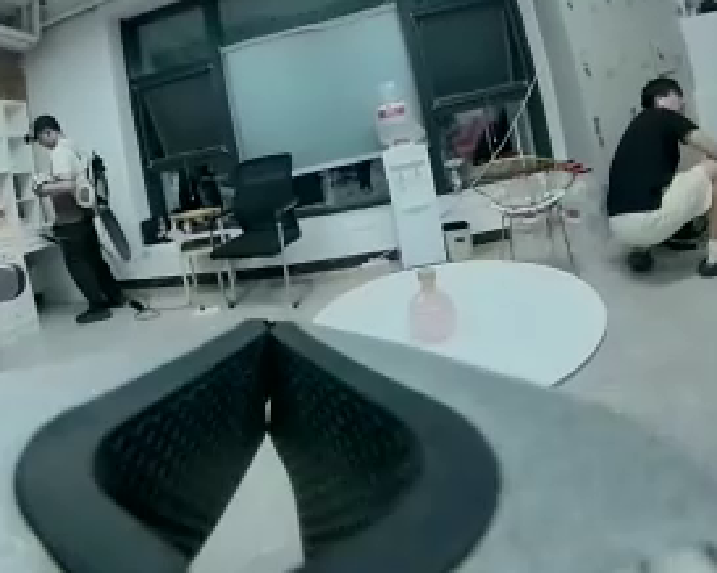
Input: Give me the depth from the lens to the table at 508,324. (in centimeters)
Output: 64.1 centimeters.
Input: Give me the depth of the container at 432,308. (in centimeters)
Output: 64.8 centimeters.
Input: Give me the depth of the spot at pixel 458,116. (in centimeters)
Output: 304.1 centimeters.
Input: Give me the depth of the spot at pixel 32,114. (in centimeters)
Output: 281.6 centimeters.
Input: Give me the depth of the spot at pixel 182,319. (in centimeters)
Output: 260.1 centimeters.
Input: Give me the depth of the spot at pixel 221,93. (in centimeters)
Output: 297.3 centimeters.
